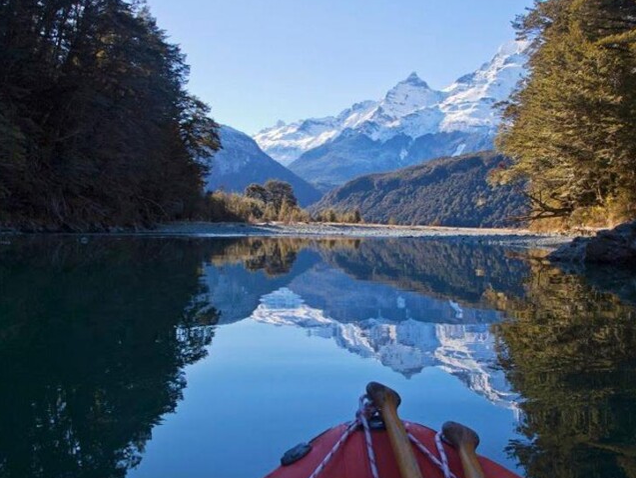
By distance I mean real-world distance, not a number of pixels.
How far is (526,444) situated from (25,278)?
264 inches

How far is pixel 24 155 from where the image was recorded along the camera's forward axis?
1615cm

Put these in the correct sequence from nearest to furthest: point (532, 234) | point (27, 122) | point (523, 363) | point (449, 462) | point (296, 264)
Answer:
point (449, 462) < point (523, 363) < point (296, 264) < point (27, 122) < point (532, 234)

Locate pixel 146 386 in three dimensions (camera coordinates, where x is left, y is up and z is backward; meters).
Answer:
(0.93, -0.80, -3.29)

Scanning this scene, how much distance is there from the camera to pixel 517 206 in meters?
78.1

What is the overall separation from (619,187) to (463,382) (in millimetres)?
18020

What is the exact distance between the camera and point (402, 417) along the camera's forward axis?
2.99m

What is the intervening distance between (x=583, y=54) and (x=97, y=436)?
18.2m

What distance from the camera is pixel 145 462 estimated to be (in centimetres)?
234

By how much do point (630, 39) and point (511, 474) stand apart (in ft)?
62.1

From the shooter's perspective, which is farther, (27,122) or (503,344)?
(27,122)

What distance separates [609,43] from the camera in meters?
17.5

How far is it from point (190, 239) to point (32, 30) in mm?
7962

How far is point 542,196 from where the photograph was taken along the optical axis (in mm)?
25532

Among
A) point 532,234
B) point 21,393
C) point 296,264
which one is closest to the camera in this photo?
point 21,393

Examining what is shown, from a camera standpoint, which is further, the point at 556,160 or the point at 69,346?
the point at 556,160

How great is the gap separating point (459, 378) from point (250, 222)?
99.3ft

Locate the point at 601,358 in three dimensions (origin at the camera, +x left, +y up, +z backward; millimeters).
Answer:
(-1895, -798, -3920)

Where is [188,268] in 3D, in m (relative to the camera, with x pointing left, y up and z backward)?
(2.08, -0.47, -9.67)

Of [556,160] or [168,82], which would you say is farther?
[168,82]

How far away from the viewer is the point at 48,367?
140 inches

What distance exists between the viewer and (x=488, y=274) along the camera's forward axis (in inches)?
389

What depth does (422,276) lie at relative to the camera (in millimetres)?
9767
